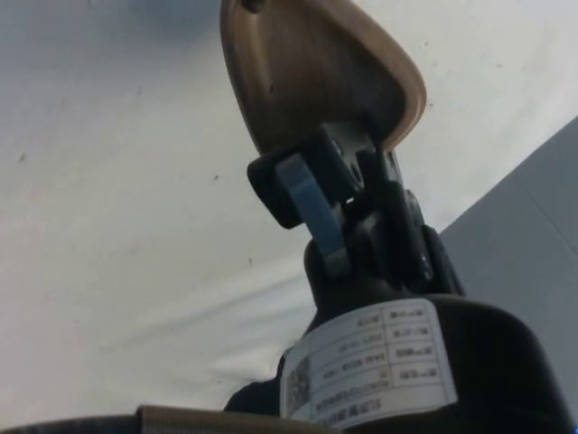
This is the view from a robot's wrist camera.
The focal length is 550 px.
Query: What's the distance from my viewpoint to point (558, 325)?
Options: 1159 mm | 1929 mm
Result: 1159 mm
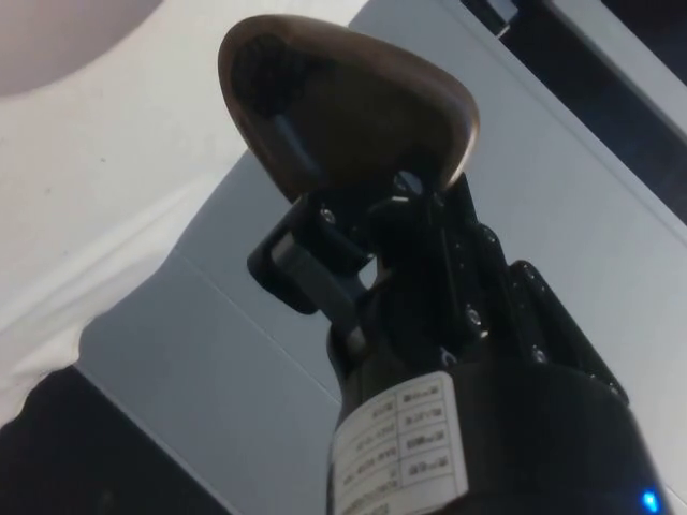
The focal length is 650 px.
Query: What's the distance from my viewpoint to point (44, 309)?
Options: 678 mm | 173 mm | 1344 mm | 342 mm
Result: 678 mm
